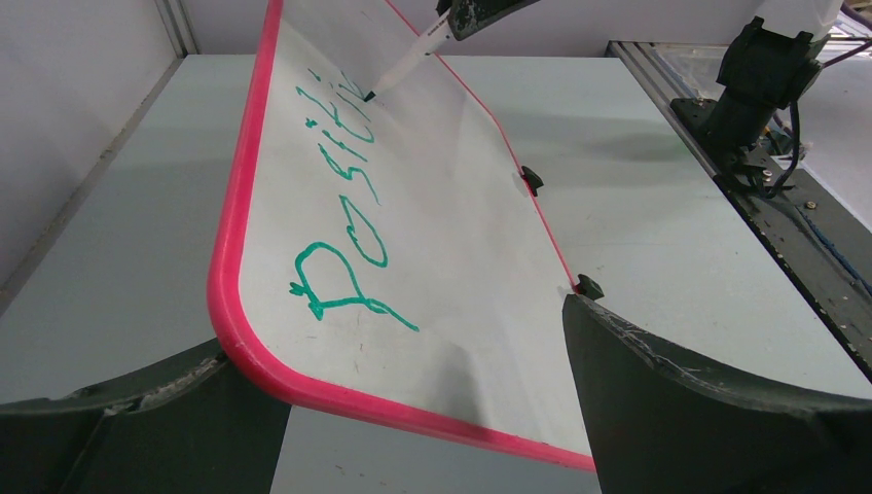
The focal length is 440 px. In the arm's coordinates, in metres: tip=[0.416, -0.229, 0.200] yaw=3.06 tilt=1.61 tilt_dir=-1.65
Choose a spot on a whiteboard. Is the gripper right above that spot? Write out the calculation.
Whiteboard: pixel (389, 277)
Spot straight below the gripper: (434, 327)
Offset right in the image ≈ -0.016 m
Offset up in the image ≈ 0.013 m
Image right, in the arm's axes = (cos(yaw), sin(yaw)) = (cos(3.06), sin(3.06)) = (-0.997, 0.082)
Image up, in the arm's axes = (-sin(yaw), cos(yaw)) = (-0.082, -0.997)
Move = offset right * image right + offset up * image up = -0.016 * (-0.997, 0.082) + 0.013 * (-0.082, -0.997) = (0.015, -0.014) m
Target = tip + move = (0.416, -0.229) + (0.015, -0.014) = (0.431, -0.243) m
Length of the move = sqrt(0.015^2 + (-0.014)^2) = 0.021 m
Lined up (within 0.02 m)? 0.021 >= 0.02, so no
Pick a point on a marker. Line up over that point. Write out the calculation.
Marker: pixel (437, 35)
Spot straight below the gripper: (434, 327)
Offset right in the image ≈ 0.000 m
Offset up in the image ≈ 0.142 m
Image right, in the arm's axes = (cos(yaw), sin(yaw)) = (cos(3.06), sin(3.06)) = (-0.997, 0.082)
Image up, in the arm's axes = (-sin(yaw), cos(yaw)) = (-0.082, -0.997)
Move = offset right * image right + offset up * image up = 0.000 * (-0.997, 0.082) + 0.142 * (-0.082, -0.997) = (-0.012, -0.142) m
Target = tip + move = (0.416, -0.229) + (-0.012, -0.142) = (0.404, -0.371) m
Length of the move = sqrt((-0.012)^2 + (-0.142)^2) = 0.143 m
Already lined up (within 0.02 m)? 0.143 >= 0.02, so no
